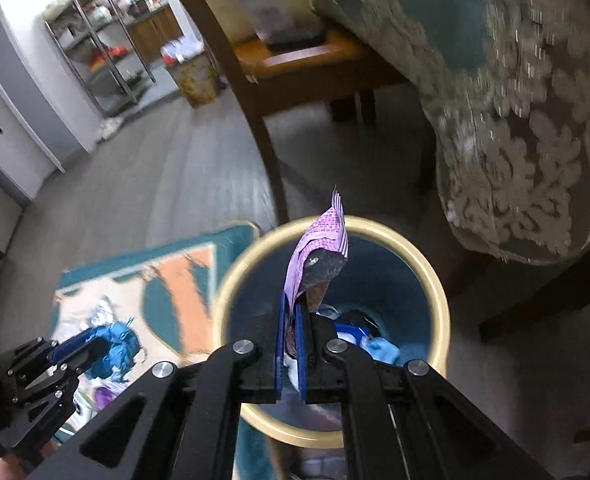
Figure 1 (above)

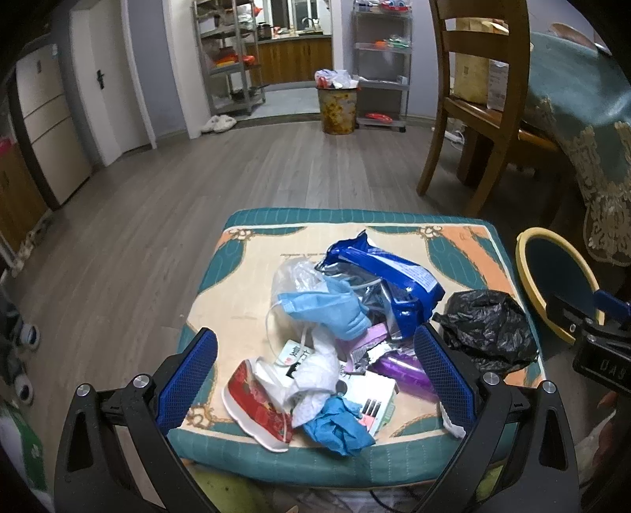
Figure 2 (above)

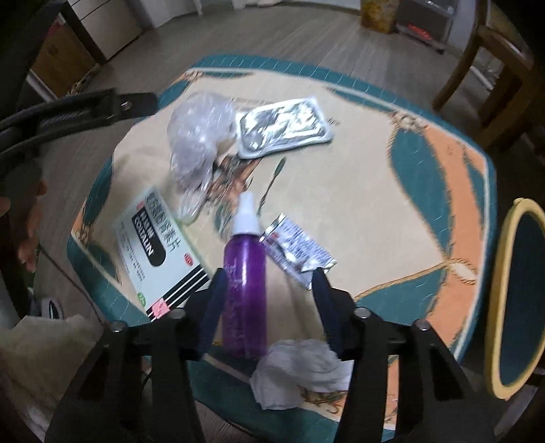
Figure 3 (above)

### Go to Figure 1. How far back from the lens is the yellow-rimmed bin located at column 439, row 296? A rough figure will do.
The camera is 23 centimetres from the yellow-rimmed bin located at column 439, row 296.

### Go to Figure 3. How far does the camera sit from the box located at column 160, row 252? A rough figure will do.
The box located at column 160, row 252 sits about 16 centimetres away.

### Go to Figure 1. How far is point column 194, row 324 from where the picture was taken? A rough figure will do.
Somewhere near 31 centimetres.

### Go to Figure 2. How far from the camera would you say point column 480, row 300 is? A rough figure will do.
I'd say 25 centimetres.

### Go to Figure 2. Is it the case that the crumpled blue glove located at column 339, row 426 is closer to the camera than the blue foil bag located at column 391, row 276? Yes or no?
yes

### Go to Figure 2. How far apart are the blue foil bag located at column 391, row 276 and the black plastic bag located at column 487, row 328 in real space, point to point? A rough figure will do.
It's about 13 centimetres.

